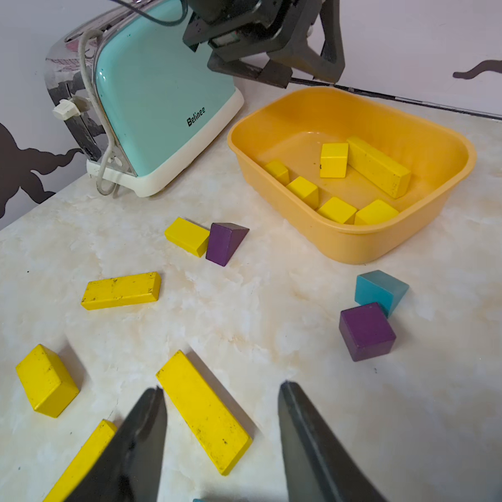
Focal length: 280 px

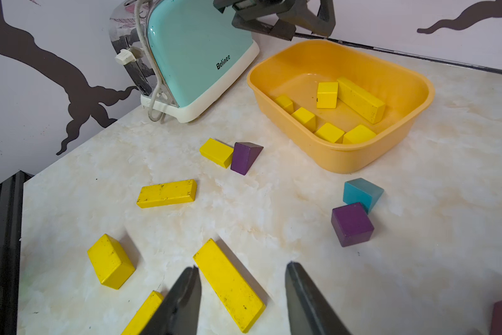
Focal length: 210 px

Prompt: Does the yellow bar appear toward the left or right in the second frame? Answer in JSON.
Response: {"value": "left"}

